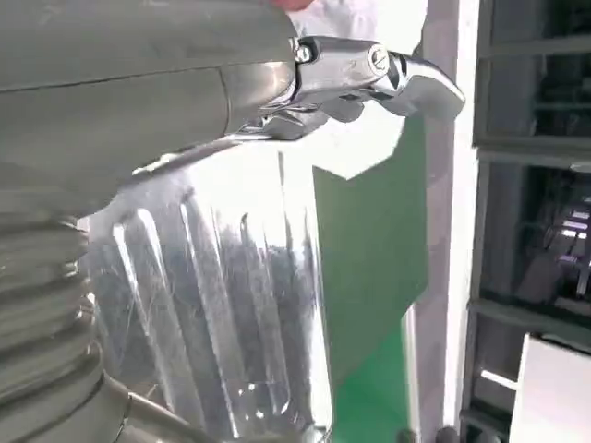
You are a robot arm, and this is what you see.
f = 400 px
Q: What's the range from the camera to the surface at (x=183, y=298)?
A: Around 25.2 centimeters
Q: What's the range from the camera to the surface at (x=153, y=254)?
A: Around 23.1 centimeters
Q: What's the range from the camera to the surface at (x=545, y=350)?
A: Around 201.5 centimeters
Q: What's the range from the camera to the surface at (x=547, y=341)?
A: Around 205.9 centimeters
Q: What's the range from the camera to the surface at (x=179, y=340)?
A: Around 25.5 centimeters
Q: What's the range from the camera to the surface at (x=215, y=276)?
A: Around 27.2 centimeters
